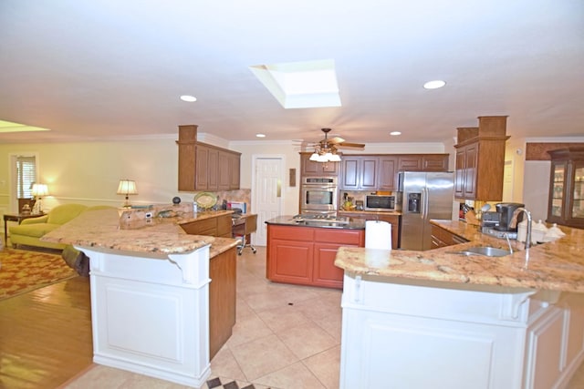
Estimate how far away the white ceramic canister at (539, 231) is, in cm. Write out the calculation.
Endpoints: (540, 220), (538, 243)
True size ≈ 21.1 cm
Size in pixels = sqrt((540 - 538)^2 + (243 - 220)^2) = 23 px
Focal length ≈ 280 px
Depth = focal length * true size / size in pixels = 280 * 21.1 / 23 = 256.9 cm
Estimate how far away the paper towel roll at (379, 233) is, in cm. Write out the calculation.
Endpoints: (377, 220), (377, 249)
True size ≈ 17.4 cm
Size in pixels = 249 - 220 = 29 px
Depth = focal length * true size / size in pixels = 280 * 17.4 / 29 = 168.0 cm
